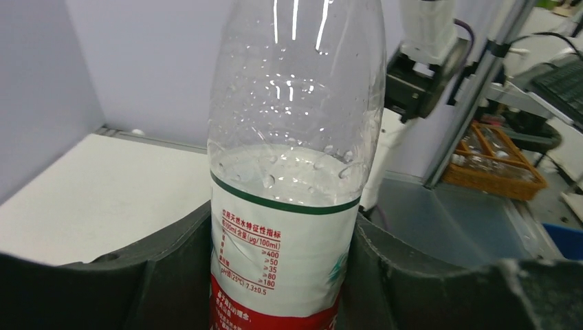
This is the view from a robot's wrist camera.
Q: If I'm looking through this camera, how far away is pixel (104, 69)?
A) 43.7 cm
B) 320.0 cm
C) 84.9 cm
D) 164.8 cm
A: C) 84.9 cm
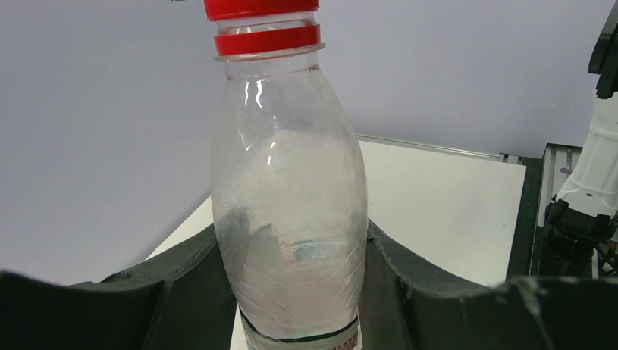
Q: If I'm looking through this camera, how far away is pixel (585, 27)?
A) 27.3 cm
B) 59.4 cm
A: B) 59.4 cm
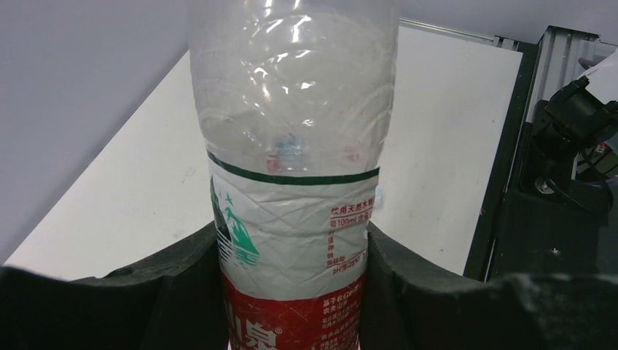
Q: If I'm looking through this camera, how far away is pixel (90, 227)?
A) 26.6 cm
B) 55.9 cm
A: B) 55.9 cm
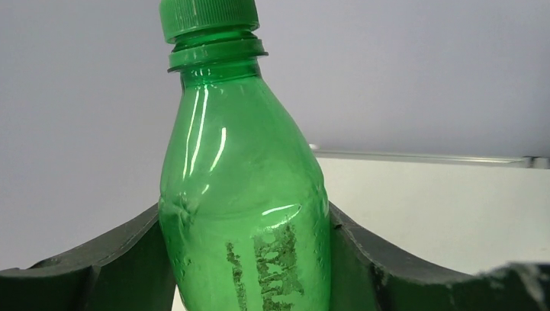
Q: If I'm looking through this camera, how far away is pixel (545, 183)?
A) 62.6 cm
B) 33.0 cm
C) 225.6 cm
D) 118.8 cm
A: A) 62.6 cm
